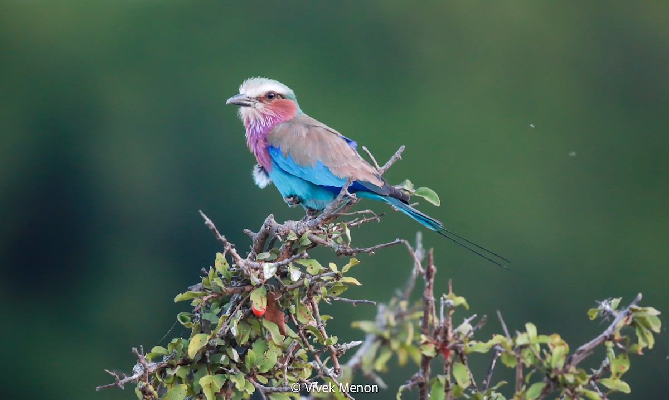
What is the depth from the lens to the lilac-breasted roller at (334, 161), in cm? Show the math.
Edge pixels: (274, 80), (498, 264)
True size across the line of sight ≈ 29.3 cm
Size in the image = √((498 − 274)² + (264 − 80)²) = 290 px
Focal length ≈ 10880 px
Distance from the camera = focal length × true size ÷ size in the image = 10880 × 29.3 ÷ 290 = 1099.3 cm
